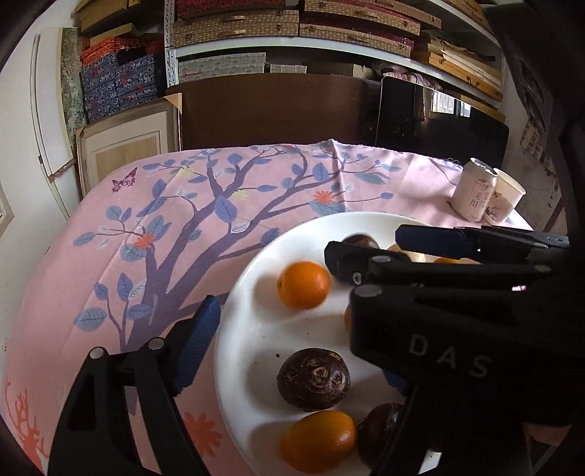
Input: Give the depth of point column 286, row 69 relative to the camera.
Output: 77.2 centimeters or so.
Input: Give the depth of point column 266, row 433 relative to the camera.
Output: 9.1 centimeters or so.
Input: Give the depth of point column 256, row 88 relative to the camera.
Output: 77.6 centimeters or so.
Input: Give the depth of point column 379, row 421 relative to the camera.
Output: 7.7 centimeters or so.
Input: Give the depth of point column 216, row 193 relative to the camera.
Output: 28.4 centimeters or so.
Input: Give the depth of point column 138, row 252 relative to the camera.
Output: 20.5 centimeters or so.
Input: How far does the camera sit from point column 134, row 99?
Output: It's about 75.2 centimeters away.
